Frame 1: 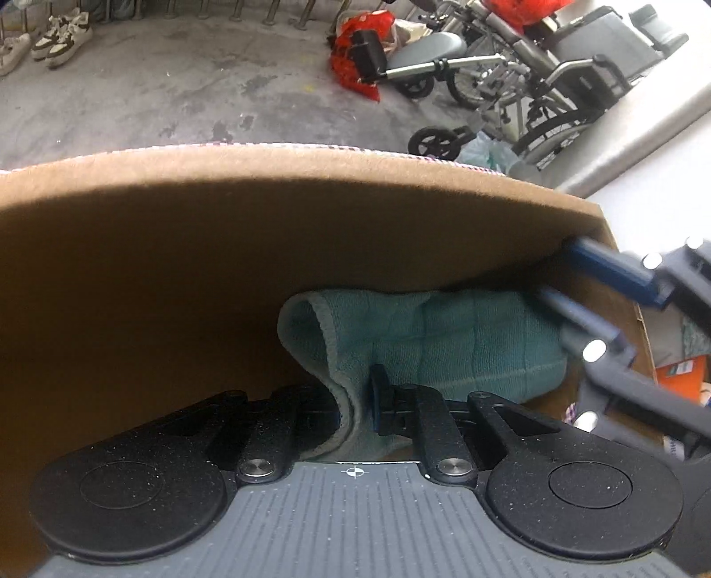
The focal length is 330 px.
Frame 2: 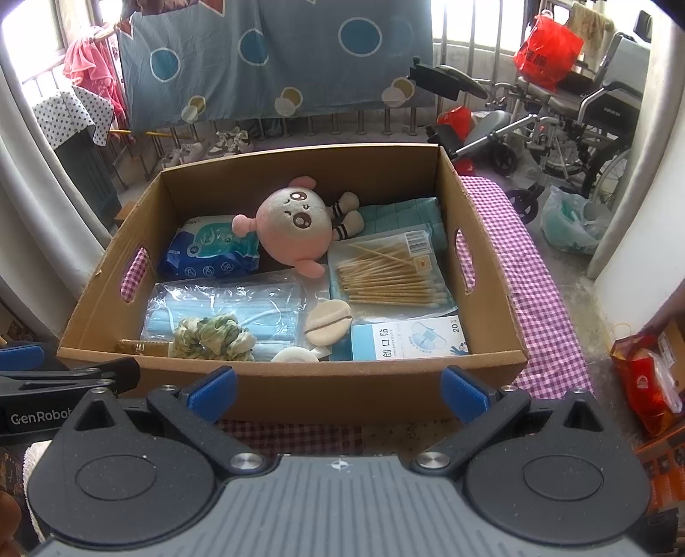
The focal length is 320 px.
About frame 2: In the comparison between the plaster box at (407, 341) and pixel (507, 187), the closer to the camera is the plaster box at (407, 341).
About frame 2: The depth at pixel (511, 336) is 7.5 inches.
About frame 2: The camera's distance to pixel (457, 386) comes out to 4.3 inches.
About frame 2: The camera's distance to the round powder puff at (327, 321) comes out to 12.0 inches.
